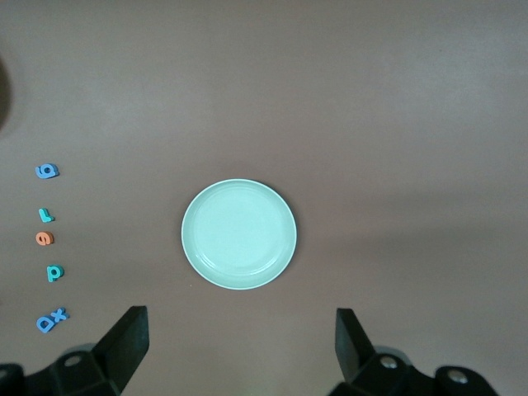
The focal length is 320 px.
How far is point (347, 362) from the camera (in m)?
0.129
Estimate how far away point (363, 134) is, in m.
0.536
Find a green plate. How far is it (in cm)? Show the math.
Pixel: (238, 234)
Opposite edges: (181, 234), (296, 234)
Span in the image = 296 - 181 = 115 px
Real span ~ 19.9 cm
Depth = focal length * real span / span in the image = 320 * 19.9 / 115 = 55.4 cm
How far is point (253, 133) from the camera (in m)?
0.540
